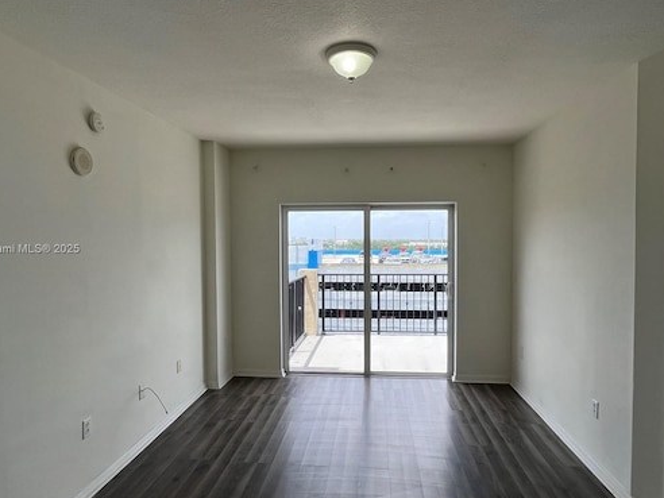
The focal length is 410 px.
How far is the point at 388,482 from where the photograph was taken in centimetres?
257

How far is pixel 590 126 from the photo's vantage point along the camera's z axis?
2.71 metres

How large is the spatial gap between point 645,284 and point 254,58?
2414mm

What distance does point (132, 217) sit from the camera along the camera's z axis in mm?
2994

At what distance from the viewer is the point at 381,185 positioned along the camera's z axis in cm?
445

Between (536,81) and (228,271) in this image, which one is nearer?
(536,81)

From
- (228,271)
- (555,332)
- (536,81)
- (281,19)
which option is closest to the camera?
(281,19)

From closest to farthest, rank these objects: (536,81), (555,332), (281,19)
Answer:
(281,19), (536,81), (555,332)

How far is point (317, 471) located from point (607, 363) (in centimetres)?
195

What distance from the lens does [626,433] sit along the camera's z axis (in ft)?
7.64

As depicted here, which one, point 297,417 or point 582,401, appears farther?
point 297,417

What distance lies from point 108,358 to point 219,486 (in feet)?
3.54

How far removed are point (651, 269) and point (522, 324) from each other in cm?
199

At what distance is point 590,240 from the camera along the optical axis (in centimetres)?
273

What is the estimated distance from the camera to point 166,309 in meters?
3.46

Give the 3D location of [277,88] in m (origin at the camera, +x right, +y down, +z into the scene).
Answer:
(-0.34, -1.02, 2.63)

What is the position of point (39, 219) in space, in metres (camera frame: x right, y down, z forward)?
(-1.50, -0.15, 2.16)

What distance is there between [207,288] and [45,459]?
2183 millimetres

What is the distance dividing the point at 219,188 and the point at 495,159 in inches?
114

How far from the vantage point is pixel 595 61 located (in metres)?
2.22

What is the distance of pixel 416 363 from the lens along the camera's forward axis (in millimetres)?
4759

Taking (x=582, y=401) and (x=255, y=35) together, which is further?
(x=582, y=401)

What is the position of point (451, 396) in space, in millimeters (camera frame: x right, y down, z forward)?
(1166, 1431, 4009)
